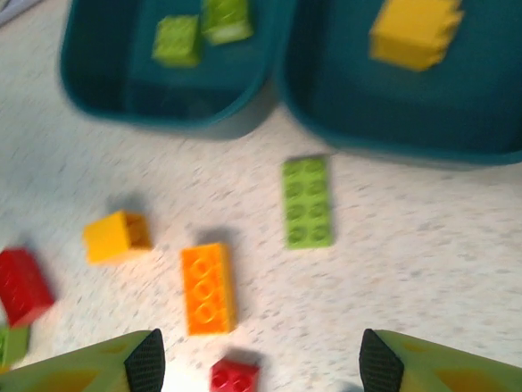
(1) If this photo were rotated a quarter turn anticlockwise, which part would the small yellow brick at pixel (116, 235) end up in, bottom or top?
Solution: bottom
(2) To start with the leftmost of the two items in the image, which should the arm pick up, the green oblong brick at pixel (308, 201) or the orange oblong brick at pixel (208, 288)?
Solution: the orange oblong brick
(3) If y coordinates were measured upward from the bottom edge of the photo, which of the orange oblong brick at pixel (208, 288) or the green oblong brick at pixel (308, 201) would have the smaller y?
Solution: the orange oblong brick
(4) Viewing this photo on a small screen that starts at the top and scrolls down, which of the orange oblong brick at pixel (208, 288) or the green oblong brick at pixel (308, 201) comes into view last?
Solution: the orange oblong brick
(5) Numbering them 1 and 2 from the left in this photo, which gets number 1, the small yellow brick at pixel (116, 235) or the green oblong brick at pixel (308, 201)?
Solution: the small yellow brick
